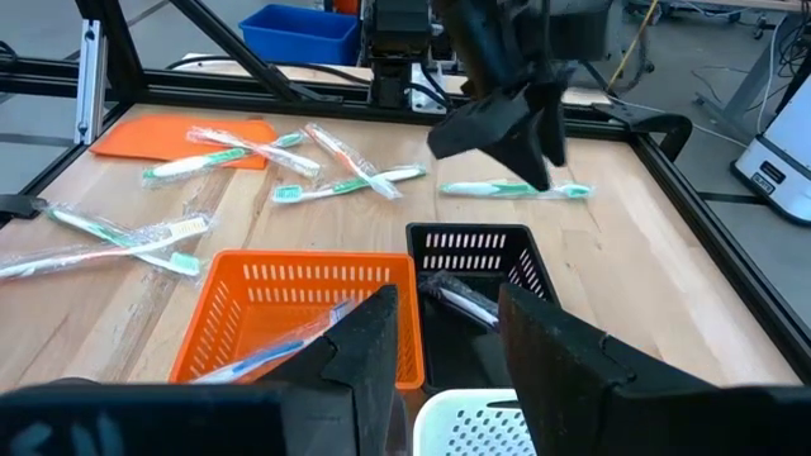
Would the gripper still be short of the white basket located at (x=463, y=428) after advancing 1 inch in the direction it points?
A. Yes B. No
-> A. Yes
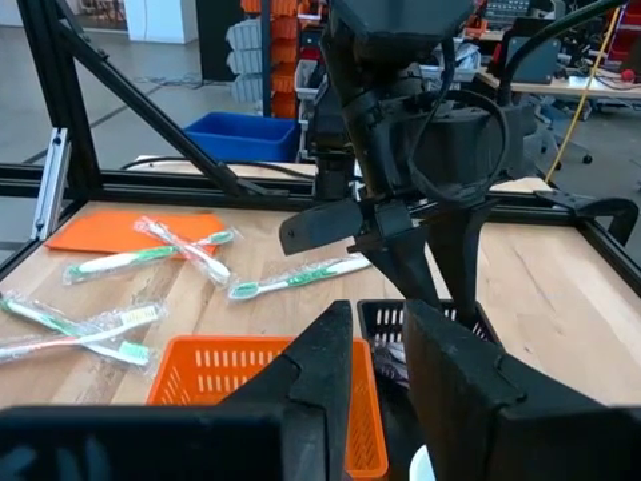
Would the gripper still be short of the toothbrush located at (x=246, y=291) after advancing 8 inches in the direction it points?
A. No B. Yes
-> B. Yes
